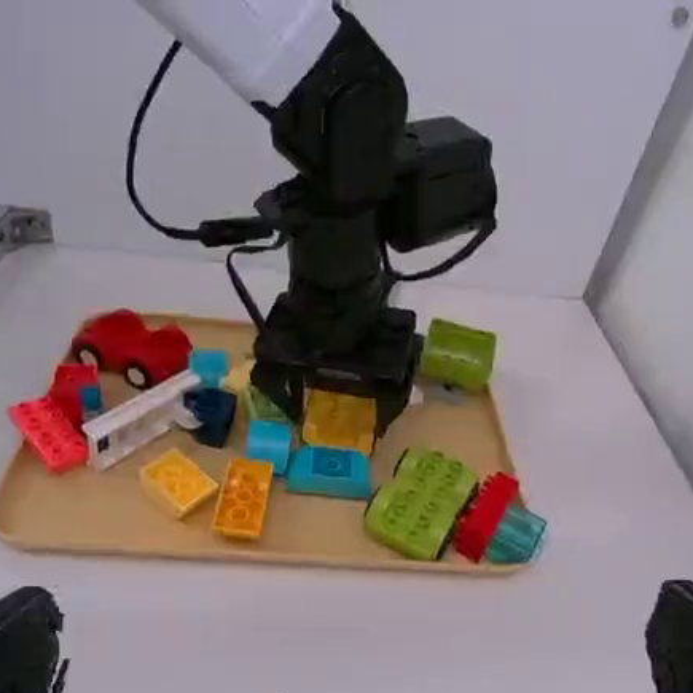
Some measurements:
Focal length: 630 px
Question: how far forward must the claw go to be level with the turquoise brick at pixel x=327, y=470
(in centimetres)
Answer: 32.1 cm

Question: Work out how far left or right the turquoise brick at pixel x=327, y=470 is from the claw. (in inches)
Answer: 0.9 in left

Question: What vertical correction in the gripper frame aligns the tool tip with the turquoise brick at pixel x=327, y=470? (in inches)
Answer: 7.2 in down

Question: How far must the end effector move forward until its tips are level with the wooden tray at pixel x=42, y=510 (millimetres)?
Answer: 275 mm

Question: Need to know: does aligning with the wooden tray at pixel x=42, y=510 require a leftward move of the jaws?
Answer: Yes

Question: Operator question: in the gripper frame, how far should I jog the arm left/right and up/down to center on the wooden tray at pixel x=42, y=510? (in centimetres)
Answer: 21.5 cm left, 18.7 cm down

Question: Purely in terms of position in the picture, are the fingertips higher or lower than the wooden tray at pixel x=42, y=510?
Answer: Lower

